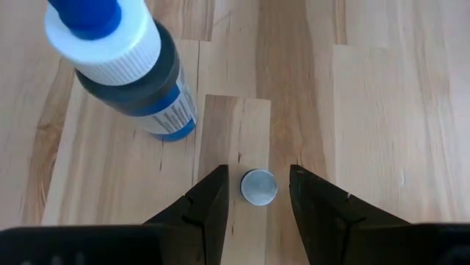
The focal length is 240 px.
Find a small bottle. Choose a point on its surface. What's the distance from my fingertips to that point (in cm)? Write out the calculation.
Where the fingertips would meet: pixel (261, 173), depth ≈ 10.9 cm
Small bottle: pixel (105, 33), depth ≈ 5.8 cm
Ahead = object depth - fingertip depth = 5.8 - 10.9 = -5.1 cm
Right of the fingertips ≈ -4.3 cm
Down from the fingertips ≈ -4.3 cm
Straight-line distance = sqrt(ahead^2 + right^2 + down^2) = sqrt((-5.1)^2 + (-4.3)^2 + (-4.3)^2) = 7.9 cm
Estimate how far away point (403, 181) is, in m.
0.150
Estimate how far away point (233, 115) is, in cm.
15.3
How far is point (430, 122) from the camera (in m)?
0.159
